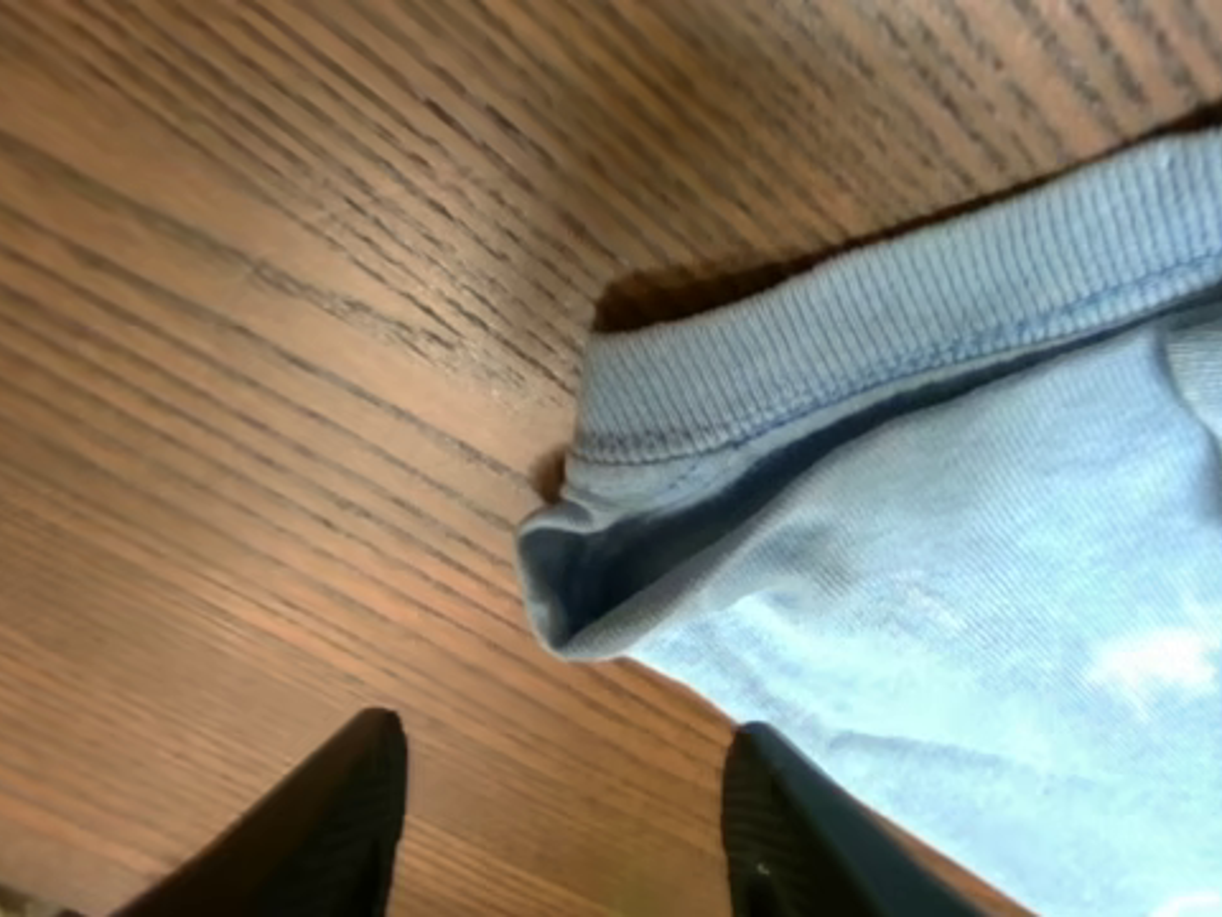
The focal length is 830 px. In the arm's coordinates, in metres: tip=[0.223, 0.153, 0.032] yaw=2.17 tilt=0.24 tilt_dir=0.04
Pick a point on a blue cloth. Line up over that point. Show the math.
Blue cloth: at (966, 518)
Where the gripper would land: (598, 529)
Offset right in the picture ~ 0.051 m
Offset up in the picture ~ 0.009 m
Picture right, in the arm's axes = (cos(yaw), sin(yaw)) = (cos(2.17), sin(2.17)) = (-0.564, 0.826)
Picture up, in the arm's axes = (-sin(yaw), cos(yaw)) = (-0.826, -0.564)
Move = offset right * picture right + offset up * picture up = 0.051 * (-0.564, 0.826) + 0.009 * (-0.826, -0.564) = (-0.036, 0.037) m
New position = tip + move = (0.223, 0.153) + (-0.036, 0.037) = (0.187, 0.190) m
Distance to move = sqrt((-0.036)**2 + 0.037**2) = 0.052 m
Already lined up (within 0.02 m)? 0.052 >= 0.02, so no
